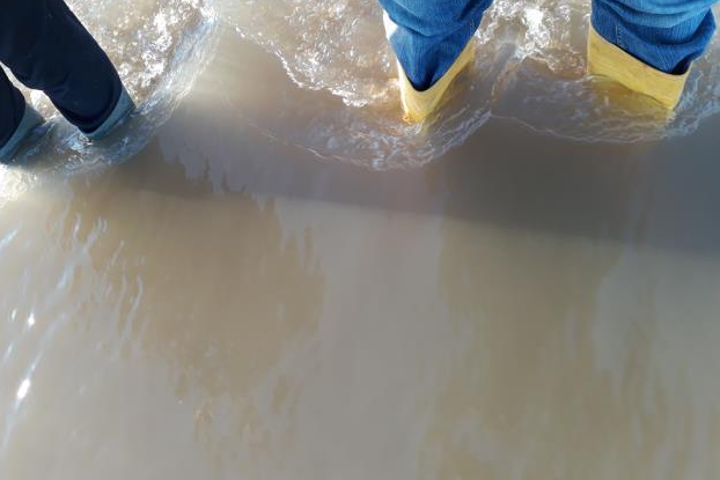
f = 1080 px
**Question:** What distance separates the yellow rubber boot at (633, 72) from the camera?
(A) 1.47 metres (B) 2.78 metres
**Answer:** A

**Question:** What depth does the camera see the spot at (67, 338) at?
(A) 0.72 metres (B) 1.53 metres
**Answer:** B

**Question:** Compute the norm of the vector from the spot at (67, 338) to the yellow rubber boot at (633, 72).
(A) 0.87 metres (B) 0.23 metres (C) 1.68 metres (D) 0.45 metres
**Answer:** A

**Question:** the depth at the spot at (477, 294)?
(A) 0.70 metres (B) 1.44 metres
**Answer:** B

